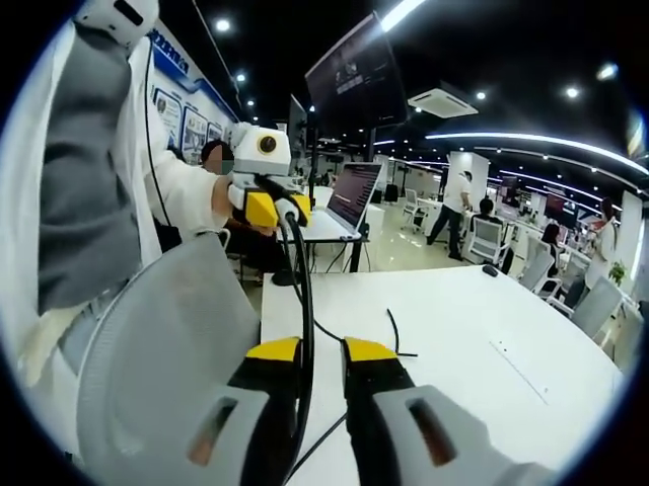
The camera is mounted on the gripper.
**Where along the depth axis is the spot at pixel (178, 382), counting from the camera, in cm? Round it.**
18

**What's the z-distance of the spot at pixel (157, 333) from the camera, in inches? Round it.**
7

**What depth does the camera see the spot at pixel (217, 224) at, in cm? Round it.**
33

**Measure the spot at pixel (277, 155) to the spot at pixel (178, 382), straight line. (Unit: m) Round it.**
0.33

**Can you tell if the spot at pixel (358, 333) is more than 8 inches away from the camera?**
yes

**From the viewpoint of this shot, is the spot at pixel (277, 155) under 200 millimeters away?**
no

